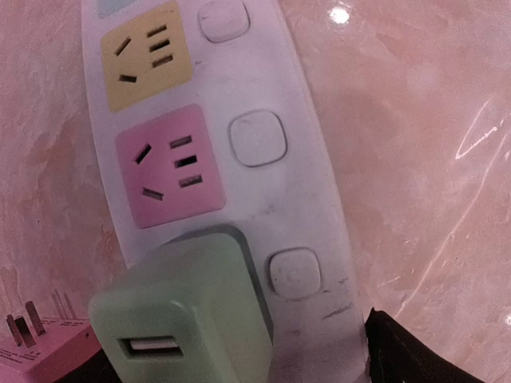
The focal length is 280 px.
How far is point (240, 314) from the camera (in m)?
0.064
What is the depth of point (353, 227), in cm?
10.9
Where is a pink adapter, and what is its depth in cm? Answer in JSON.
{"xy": [41, 356], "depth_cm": 9.1}
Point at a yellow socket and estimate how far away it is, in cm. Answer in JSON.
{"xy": [146, 55], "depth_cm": 8.3}
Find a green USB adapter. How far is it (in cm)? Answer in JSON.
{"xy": [188, 315], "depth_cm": 4.8}
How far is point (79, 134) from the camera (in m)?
0.125
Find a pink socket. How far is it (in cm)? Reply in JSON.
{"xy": [169, 166], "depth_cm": 8.5}
